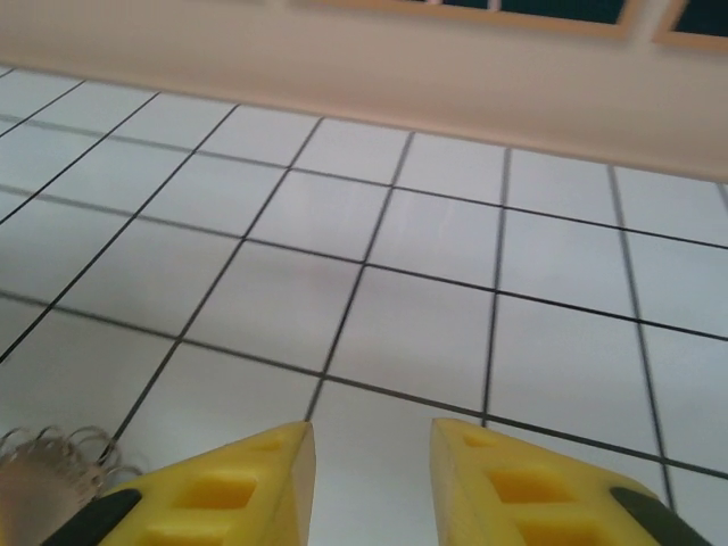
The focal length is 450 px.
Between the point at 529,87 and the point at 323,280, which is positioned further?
the point at 529,87

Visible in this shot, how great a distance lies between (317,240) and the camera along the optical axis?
0.362 metres

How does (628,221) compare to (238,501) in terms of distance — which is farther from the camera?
(628,221)

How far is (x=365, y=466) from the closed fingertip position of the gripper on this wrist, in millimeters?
166

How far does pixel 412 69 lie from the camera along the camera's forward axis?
0.465m

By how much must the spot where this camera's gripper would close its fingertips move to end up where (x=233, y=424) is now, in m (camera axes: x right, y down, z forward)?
(-0.077, 0.050, 0.165)

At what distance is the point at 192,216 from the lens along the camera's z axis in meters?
0.377

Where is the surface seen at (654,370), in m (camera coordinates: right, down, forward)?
(0.189, 0.060, 0.289)

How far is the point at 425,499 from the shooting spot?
0.234 metres

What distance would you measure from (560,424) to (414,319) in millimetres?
111

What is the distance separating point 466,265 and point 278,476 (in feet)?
0.975

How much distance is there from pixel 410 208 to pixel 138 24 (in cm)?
39.4

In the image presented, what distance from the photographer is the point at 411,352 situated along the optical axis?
0.965ft

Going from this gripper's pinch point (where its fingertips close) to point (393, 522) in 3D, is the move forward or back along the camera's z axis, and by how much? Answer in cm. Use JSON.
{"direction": "forward", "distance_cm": 13.3}

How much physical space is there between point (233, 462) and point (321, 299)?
9.84 inches

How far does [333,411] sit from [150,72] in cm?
49.6

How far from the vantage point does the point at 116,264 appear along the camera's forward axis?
33.9cm

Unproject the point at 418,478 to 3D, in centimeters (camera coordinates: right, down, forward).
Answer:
(2.9, 10.8, 24.1)

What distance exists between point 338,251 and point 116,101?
0.349 m

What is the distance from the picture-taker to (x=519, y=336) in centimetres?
30.5

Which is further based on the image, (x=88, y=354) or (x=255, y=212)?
(x=255, y=212)

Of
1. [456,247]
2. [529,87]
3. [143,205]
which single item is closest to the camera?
[456,247]

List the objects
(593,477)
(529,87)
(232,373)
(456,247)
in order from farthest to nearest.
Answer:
(529,87)
(456,247)
(232,373)
(593,477)

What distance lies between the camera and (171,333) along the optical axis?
299 mm

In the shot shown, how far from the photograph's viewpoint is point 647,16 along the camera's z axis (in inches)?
15.09

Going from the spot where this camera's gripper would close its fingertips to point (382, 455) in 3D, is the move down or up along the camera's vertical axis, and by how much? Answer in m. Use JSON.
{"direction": "down", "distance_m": 0.064}

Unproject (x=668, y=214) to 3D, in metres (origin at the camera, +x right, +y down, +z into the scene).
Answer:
(0.270, -0.056, 0.395)
